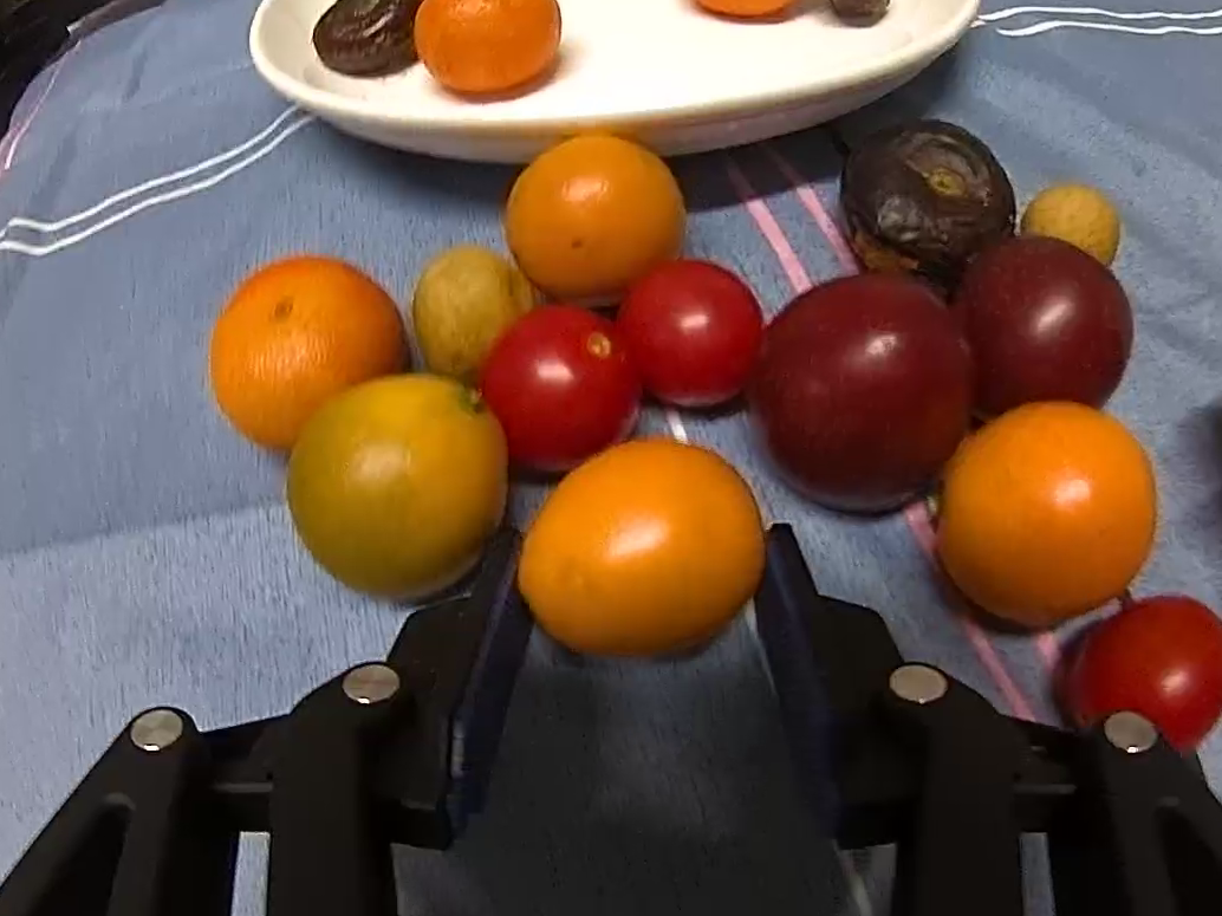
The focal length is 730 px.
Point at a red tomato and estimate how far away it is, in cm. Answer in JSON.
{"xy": [688, 319], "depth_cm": 13.2}
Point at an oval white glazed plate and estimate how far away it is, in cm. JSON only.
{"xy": [649, 67], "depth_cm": 21.1}
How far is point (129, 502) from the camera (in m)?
0.14
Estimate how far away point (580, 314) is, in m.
0.13
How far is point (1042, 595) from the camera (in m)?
0.10
